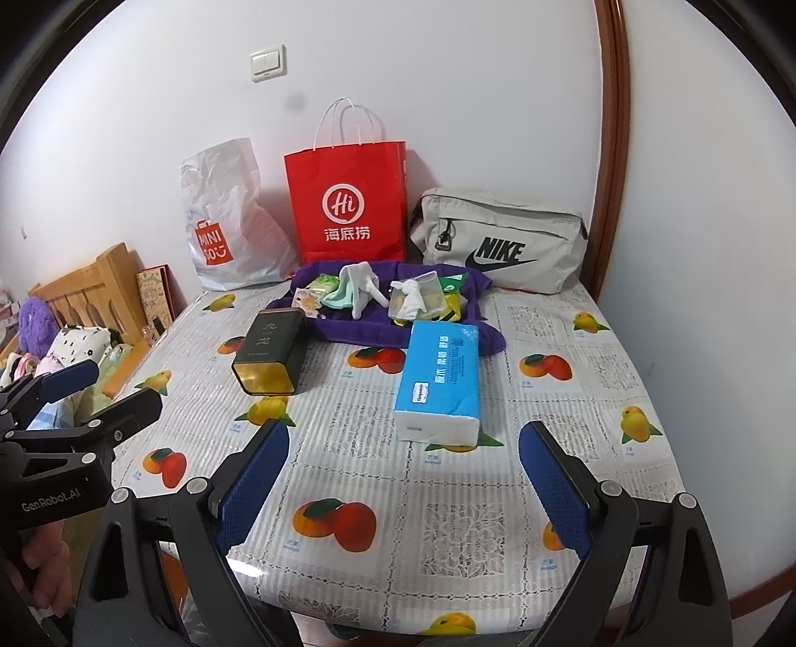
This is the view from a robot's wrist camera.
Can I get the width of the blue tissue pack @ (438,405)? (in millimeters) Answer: About 84 mm.
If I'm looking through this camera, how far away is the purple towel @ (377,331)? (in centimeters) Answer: About 44.4 cm.
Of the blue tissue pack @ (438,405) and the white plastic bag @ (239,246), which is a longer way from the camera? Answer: The white plastic bag.
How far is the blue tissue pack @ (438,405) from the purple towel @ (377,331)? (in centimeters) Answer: About 17.8 cm.
